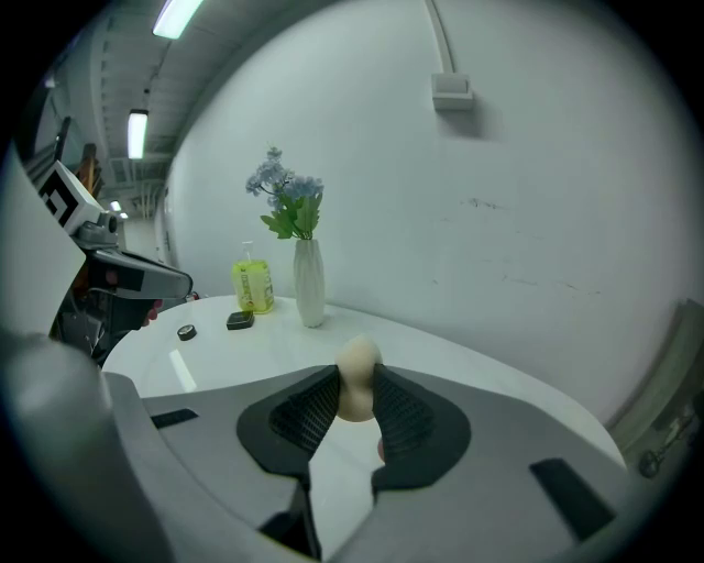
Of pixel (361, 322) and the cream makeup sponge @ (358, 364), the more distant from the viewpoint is pixel (361, 322).
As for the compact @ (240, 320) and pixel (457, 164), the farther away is the compact @ (240, 320).
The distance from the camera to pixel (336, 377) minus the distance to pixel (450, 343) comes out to -254 mm.
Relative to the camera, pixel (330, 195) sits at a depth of 437 mm.
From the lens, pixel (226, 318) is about 409 mm away.
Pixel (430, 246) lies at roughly 364 mm from the camera.
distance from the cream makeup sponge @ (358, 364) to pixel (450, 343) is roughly 344 mm
